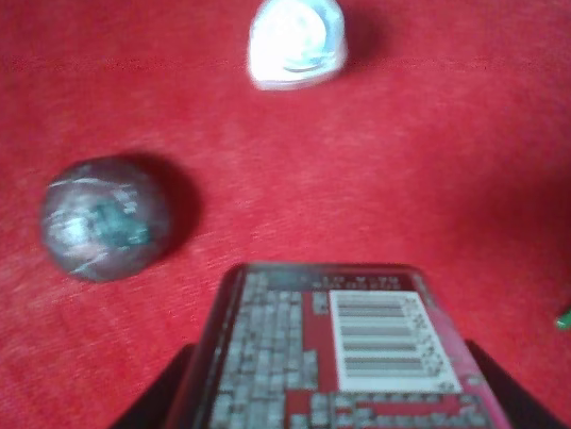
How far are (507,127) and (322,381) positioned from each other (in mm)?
286

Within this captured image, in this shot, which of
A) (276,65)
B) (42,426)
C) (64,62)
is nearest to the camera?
(276,65)

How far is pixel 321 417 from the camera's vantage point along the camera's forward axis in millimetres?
78

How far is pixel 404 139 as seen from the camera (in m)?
0.339

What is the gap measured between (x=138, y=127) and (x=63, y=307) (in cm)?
10.3

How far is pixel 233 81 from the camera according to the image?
333 millimetres

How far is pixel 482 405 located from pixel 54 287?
0.983ft

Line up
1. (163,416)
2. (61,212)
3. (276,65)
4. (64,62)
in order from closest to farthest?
(163,416), (276,65), (61,212), (64,62)

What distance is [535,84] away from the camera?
337 mm

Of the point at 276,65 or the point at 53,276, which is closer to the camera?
the point at 276,65

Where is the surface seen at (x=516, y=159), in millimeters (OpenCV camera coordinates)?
(123, -29, 341)

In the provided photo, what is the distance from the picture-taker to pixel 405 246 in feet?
1.136

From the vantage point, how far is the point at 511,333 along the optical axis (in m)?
0.354

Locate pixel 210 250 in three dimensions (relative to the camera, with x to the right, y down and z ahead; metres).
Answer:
(-0.040, 0.019, 0.343)

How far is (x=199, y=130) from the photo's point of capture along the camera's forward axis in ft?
1.101

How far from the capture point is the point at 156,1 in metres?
0.327

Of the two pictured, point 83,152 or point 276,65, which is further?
point 83,152

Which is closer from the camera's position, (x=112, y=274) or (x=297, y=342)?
(x=297, y=342)

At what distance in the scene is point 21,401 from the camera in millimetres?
350

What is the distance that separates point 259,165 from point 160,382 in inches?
9.45

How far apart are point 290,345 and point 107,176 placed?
0.216 metres

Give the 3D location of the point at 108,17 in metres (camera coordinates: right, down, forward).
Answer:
(-0.087, -0.097, 0.328)
